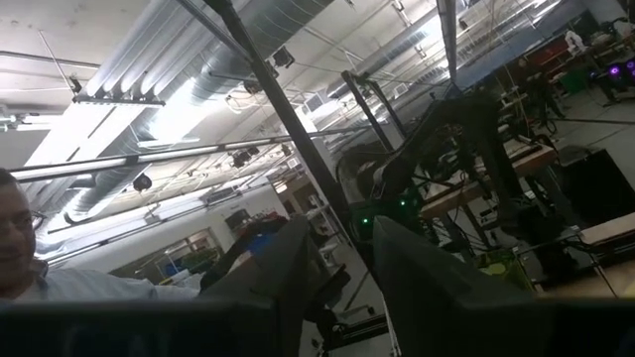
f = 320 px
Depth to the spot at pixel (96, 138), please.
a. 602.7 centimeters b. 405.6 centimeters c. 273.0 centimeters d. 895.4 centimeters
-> c
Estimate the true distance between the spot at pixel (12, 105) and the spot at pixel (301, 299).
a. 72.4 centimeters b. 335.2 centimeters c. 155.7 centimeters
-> b
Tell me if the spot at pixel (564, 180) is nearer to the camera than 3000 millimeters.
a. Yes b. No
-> a
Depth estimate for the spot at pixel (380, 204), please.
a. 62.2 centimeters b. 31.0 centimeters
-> a
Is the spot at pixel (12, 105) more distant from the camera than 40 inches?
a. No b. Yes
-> b
